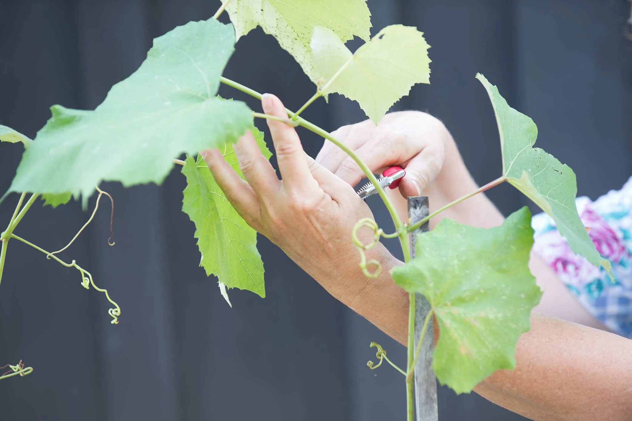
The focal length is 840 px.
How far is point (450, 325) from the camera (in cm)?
47.5
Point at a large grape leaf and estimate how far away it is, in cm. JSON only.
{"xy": [141, 120], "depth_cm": 46.1}
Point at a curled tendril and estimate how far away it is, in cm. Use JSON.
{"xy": [84, 277], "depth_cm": 60.1}
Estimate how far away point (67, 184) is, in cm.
43.8
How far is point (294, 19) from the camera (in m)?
0.580
